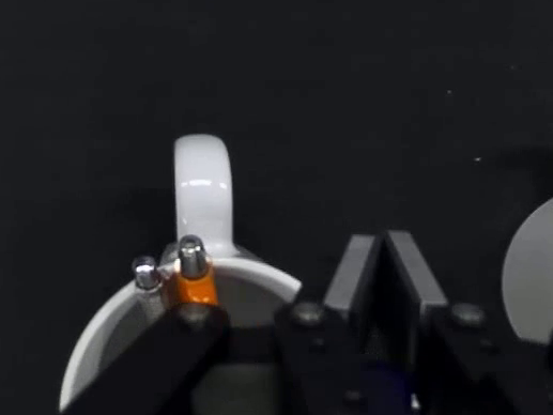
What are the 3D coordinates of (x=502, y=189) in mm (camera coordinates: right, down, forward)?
(97, -8, 323)

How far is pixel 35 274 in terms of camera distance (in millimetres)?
297

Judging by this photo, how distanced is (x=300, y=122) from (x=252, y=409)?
19.9 centimetres

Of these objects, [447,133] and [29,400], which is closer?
[29,400]

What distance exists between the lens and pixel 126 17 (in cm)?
29.8

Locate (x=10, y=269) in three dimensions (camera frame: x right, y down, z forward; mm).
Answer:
(-110, 25, 295)

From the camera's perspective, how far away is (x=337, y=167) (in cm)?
31.3

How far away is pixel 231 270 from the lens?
0.216 metres

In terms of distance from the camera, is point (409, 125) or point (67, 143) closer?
point (67, 143)

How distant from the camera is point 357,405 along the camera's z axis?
0.319 ft

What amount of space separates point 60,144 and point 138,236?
0.050 meters

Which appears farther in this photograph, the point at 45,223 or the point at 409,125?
the point at 409,125

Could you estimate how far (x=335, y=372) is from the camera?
107mm

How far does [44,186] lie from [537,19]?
0.222m

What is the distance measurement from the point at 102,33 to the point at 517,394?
241 mm

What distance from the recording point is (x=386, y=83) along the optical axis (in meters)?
0.315

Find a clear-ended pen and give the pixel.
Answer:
(148, 288)

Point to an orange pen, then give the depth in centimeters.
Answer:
(196, 282), 19.4 centimeters

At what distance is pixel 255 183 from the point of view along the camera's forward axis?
12.12 inches
